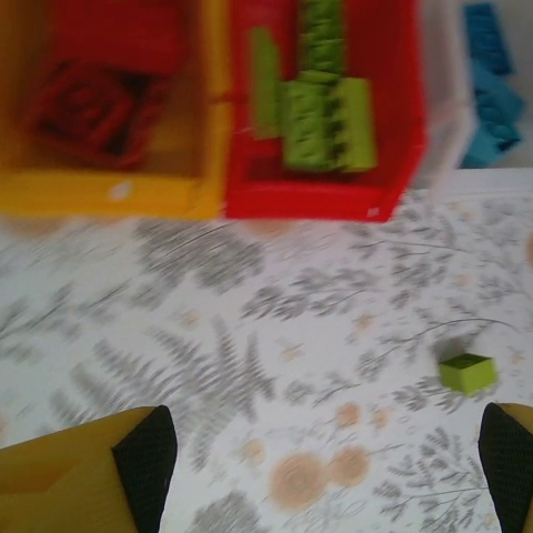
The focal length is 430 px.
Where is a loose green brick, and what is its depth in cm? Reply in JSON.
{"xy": [468, 372], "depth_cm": 32.6}
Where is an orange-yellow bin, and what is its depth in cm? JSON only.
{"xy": [93, 194], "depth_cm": 23.6}
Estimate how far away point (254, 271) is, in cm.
30.4
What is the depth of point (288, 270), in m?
0.313
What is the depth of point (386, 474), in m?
0.331
